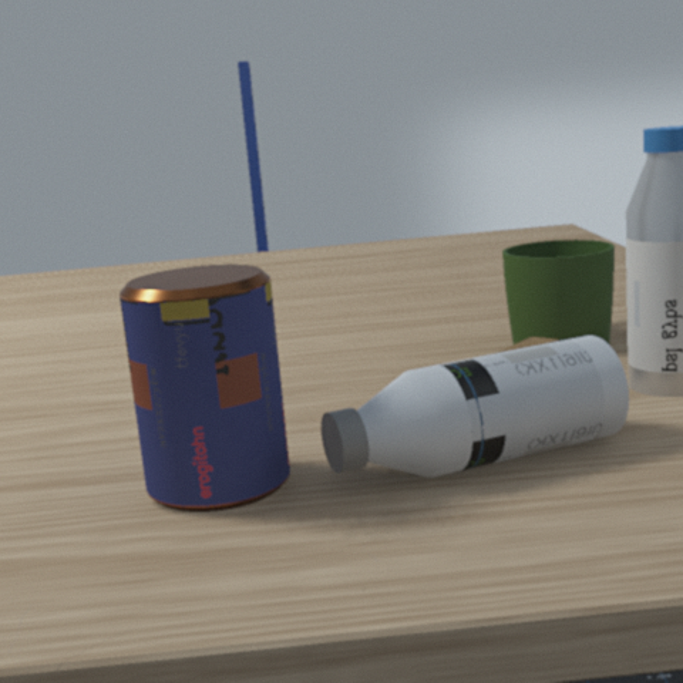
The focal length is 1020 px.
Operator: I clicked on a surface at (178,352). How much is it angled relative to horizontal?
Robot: 90 degrees.
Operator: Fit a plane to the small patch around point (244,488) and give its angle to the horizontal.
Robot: 90 degrees.
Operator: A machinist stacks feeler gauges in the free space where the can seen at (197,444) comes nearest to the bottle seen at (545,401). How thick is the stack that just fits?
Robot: 19 mm.
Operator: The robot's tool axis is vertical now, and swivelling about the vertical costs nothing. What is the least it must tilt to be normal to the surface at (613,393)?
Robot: 82 degrees.
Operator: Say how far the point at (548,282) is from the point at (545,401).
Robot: 206 mm.
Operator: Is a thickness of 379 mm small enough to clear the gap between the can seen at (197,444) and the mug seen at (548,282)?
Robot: Nope.
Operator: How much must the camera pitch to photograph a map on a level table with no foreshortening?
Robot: 76 degrees.
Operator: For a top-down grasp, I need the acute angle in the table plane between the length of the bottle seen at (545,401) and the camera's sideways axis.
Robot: 22 degrees.
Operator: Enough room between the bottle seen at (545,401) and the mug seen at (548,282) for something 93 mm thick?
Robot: Yep.
